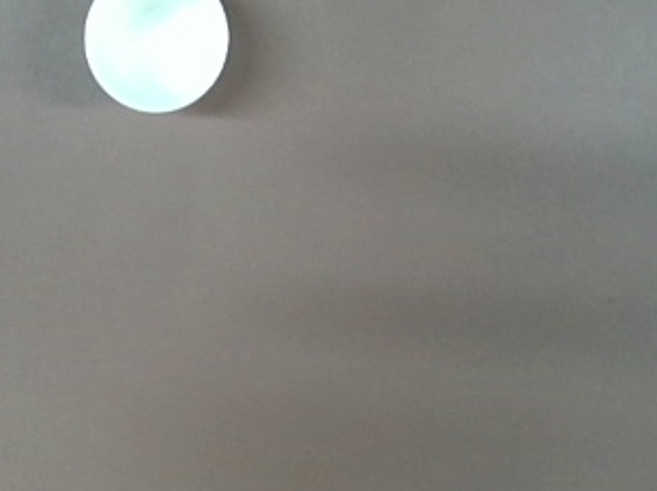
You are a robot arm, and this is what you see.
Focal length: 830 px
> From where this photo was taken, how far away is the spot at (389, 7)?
Around 52.8 cm.
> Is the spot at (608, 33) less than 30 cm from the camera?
No.
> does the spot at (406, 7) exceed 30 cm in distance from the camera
Yes.
